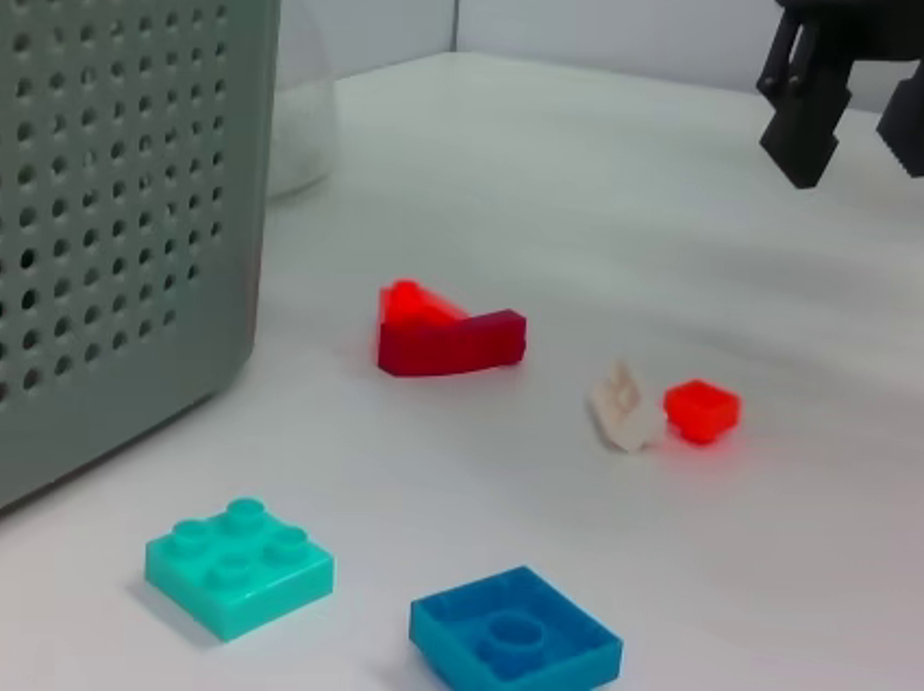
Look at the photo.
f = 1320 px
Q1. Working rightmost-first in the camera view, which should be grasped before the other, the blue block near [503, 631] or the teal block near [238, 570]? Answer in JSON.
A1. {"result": "the blue block"}

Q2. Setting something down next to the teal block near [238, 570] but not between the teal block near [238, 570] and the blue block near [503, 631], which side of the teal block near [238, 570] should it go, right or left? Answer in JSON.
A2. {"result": "left"}

